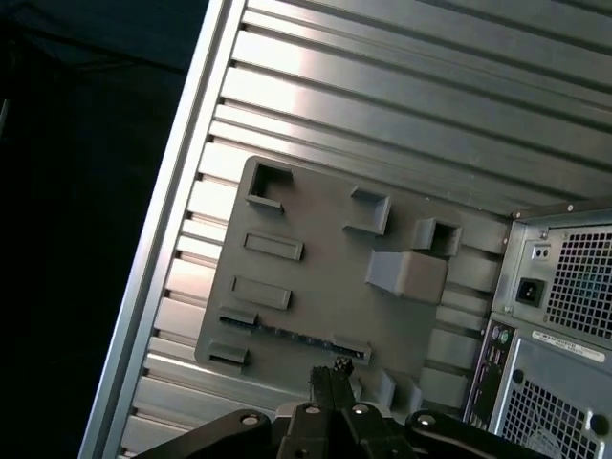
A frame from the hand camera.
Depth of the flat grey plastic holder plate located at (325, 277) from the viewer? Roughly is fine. 37 cm.
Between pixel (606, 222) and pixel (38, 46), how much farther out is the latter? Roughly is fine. 89 cm.
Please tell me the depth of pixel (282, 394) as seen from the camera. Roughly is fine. 37 cm.
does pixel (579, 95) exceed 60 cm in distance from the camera No.
